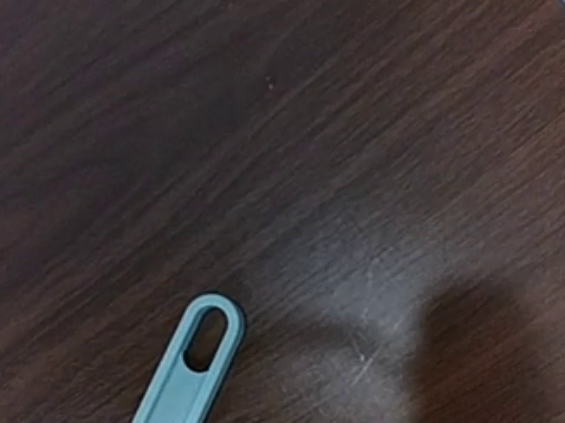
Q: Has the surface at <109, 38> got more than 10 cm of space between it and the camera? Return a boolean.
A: True
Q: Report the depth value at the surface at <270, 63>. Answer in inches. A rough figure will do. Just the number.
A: 9
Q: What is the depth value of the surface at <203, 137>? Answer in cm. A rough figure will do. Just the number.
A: 22
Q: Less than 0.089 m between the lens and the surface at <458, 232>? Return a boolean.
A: False
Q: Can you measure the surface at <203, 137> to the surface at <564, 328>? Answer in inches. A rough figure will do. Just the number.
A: 6
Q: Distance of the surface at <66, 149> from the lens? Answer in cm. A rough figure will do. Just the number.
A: 24
